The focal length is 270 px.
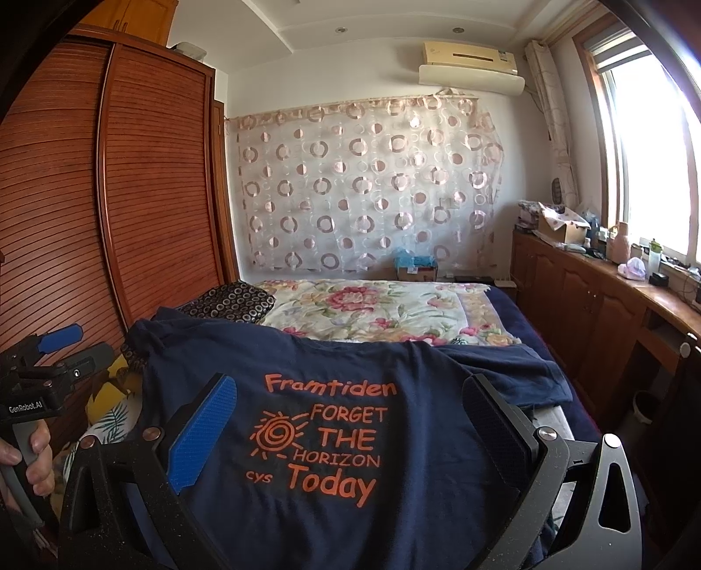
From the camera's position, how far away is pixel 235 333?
1.428 feet

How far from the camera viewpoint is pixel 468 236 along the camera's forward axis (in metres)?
1.857

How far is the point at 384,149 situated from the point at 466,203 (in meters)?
0.707

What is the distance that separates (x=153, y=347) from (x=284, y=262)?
1.902 meters

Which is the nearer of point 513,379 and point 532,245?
point 513,379

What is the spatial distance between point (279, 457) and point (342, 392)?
0.125m

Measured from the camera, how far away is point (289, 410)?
31.7cm

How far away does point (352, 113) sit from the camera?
5.498 feet

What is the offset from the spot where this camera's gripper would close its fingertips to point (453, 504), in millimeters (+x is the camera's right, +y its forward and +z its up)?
(94, 56, -149)

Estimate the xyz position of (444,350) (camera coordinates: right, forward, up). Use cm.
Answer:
(15.2, 41.7, -8.0)

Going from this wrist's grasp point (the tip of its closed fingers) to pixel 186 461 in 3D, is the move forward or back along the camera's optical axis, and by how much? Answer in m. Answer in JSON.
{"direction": "back", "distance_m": 0.065}

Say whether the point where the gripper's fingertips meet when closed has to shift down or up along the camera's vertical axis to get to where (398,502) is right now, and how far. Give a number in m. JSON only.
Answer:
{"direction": "down", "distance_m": 0.145}

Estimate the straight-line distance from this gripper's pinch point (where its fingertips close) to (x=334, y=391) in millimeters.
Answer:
233

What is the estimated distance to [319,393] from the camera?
0.344 meters

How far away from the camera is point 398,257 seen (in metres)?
1.960

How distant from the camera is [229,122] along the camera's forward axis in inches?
70.51

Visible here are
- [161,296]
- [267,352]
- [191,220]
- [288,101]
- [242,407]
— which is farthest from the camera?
[288,101]

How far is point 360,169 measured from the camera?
183.3cm

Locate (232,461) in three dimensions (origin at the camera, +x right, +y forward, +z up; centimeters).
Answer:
(-12.6, 23.7, -17.3)

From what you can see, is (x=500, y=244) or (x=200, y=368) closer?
(x=200, y=368)

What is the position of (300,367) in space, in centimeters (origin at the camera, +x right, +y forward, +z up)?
(-7.3, 39.7, -10.0)

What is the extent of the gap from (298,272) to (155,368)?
1918 mm

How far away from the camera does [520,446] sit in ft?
0.200

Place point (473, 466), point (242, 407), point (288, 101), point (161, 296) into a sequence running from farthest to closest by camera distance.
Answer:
point (288, 101) > point (161, 296) > point (242, 407) > point (473, 466)

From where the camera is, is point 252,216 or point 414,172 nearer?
point 414,172

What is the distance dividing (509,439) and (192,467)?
0.103 m

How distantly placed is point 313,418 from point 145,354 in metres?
0.286
